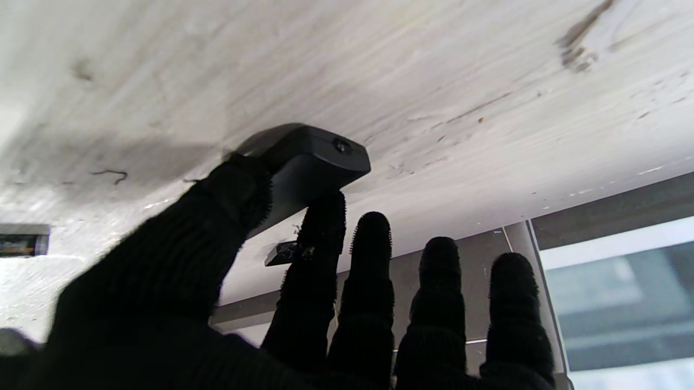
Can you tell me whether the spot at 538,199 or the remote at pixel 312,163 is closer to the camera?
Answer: The remote at pixel 312,163
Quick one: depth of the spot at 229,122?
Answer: About 8.7 cm
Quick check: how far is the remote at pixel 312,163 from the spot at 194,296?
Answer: About 5.5 cm
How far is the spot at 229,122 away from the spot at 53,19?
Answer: About 4.1 cm
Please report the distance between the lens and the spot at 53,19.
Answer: About 5.1 cm
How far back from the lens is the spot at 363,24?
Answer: About 6.6 cm
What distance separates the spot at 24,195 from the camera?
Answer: About 9.9 cm
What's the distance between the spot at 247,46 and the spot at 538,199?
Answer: About 30.5 cm
